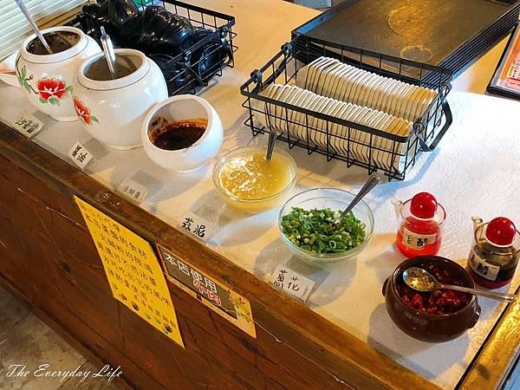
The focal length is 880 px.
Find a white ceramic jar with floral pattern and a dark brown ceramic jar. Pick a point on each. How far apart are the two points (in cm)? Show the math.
White ceramic jar with floral pattern: at (118, 96), depth ≈ 144.3 cm
Dark brown ceramic jar: at (429, 321), depth ≈ 113.3 cm
Difference across the image ≈ 55.5 cm
Depth difference = 144.3 - 113.3 = 31.0 cm
Straight-line distance = √(difference across the image² + depth difference²) = √(55.5² + 31.0²) = 63.6 cm
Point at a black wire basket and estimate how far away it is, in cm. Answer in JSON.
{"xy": [349, 142], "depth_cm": 140.1}
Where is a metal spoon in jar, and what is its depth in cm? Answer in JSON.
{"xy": [432, 284], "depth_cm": 117.3}
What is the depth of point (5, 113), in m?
1.671
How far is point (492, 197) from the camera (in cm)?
136.5
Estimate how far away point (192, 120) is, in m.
1.487
